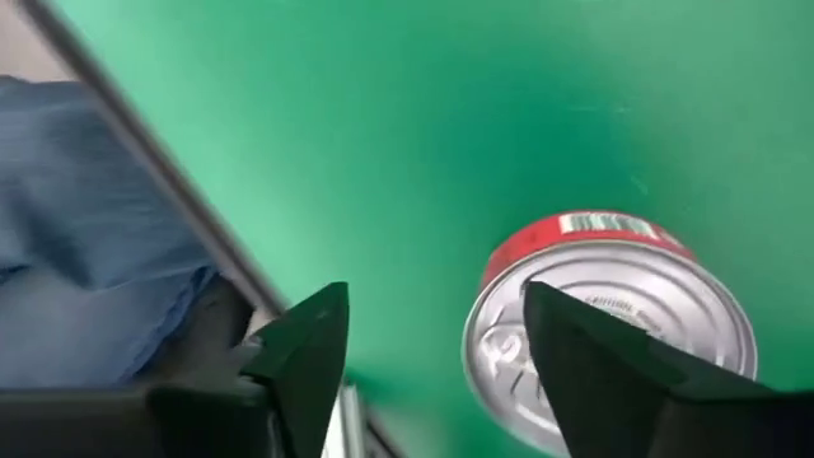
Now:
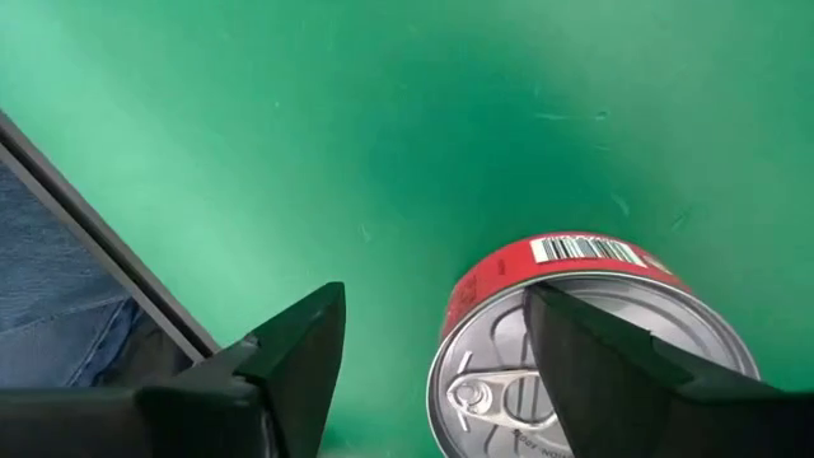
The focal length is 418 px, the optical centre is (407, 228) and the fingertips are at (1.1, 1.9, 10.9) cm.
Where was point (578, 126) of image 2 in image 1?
[602, 118]
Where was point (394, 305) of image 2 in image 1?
[440, 266]
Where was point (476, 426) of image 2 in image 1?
[505, 372]
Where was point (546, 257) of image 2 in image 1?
[572, 229]
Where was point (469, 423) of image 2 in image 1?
[499, 368]
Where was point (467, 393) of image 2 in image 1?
[498, 343]
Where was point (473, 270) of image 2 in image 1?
[509, 238]
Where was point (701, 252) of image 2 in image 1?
[711, 231]
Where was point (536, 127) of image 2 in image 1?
[566, 119]
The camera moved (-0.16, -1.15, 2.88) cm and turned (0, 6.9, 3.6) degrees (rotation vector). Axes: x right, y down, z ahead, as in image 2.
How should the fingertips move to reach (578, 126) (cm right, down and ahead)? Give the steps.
Match in image 1: (602, 118)
Lens distortion: small
Without the rotation = (602, 118) rotated by (0, -6.9, -3.6) degrees = (537, 113)
Disparity in x = 537 - 578 = -41 px
Pixels from centre = 537 - 407 = 130 px
Depth = (focal length * move right - pixels from centre * move ahead) / disparity = (418 * (-0.16) - 130 * 2.88) / (-41) = (-66.88 - 374.4) / (-41) = -441.28 / (-41) = 10.8 cm
Right of the camera = (x - centre x) * depth / focal length = (578 - 407) * 10.8 / 418 = 4.4 cm
Down from the camera = (y - centre y) * depth / focal length = (126 - 228) * 10.8 / 418 = -2.6 cm
From the fingertips = (right, down, depth) - fingertips = (4.4, -2.6, 10.8) - (1.1, 1.9, 10.9) = (3.3, -4.5, -0.1) cm
Between the fingers? no
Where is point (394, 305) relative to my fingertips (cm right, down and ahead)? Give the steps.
Match in image 1: (440, 266)
Lens distortion: small
Without the rotation = (440, 266) rotated by (0, -6.9, -3.6) degrees = (392, 265)
Disparity in y = 265 - 305 = -40 px
Pixels from centre = 265 - 228 = 37 px
Depth = (focal length * move down - pixels from centre * move ahead) / disparity = (418 * (-1.15) - 37 * 2.88) / (-40) = (-480.7 - 106.56) / (-40) = -587.26 / (-40) = 14.7 cm
Right of the camera = (x - centre x) * depth / focal length = (394 - 407) * 14.7 / 418 = -0.5 cm
Down from the camera = (y - centre y) * depth / focal length = (305 - 228) * 14.7 / 418 = 2.7 cm
From the fingertips = (right, down, depth) - fingertips = (-0.5, 2.7, 14.7) - (1.1, 1.9, 10.9) = (-1.6, 0.8, 3.8) cm
Between the fingers? no
